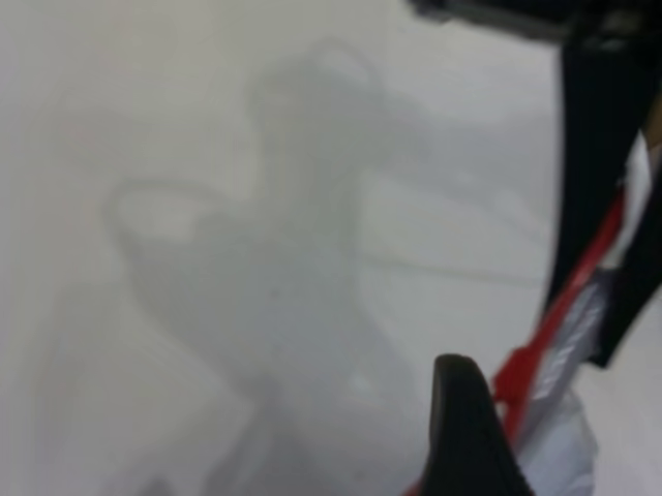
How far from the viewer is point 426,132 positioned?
1.302ft

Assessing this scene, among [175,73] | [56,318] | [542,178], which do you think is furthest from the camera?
[542,178]

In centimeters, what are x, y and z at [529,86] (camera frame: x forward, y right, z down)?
(45.5, 13.6, -12.1)

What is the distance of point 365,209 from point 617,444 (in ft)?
0.62

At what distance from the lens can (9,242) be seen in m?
0.27

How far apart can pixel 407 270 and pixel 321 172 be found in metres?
0.07

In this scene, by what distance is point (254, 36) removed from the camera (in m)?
0.37

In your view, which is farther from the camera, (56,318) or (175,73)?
(175,73)

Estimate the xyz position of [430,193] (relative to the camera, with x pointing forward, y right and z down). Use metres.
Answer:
(0.376, 0.055, -0.037)

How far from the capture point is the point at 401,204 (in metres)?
0.36

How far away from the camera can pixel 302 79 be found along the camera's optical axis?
373 millimetres

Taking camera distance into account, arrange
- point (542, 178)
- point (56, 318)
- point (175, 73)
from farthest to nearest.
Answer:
point (542, 178), point (175, 73), point (56, 318)

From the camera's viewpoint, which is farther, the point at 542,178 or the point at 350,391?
the point at 542,178

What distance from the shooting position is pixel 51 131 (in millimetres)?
294

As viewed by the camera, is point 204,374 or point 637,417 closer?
point 204,374

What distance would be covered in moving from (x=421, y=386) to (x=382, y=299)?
0.05m

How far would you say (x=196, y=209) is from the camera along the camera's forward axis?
0.31 meters

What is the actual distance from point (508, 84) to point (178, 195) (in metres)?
0.26

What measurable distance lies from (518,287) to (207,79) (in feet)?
0.70

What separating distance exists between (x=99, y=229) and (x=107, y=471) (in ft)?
0.34

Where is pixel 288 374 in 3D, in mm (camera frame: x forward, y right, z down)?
(290, -23, 55)

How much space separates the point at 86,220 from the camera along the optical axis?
283 millimetres

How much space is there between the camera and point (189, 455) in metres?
0.26
